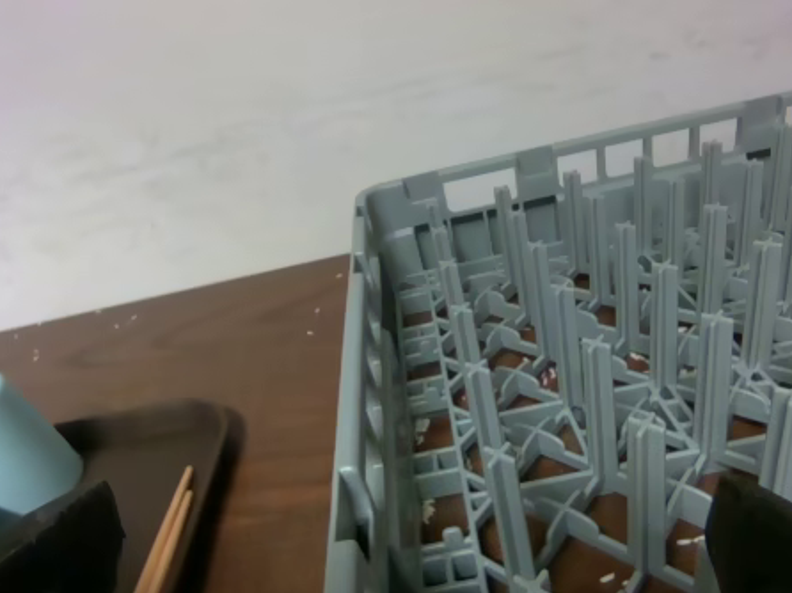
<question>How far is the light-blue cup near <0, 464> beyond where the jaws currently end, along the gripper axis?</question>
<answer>7.9 inches</answer>
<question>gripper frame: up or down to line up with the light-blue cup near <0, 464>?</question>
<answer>Down</answer>
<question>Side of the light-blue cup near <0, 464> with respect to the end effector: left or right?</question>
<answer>Left</answer>
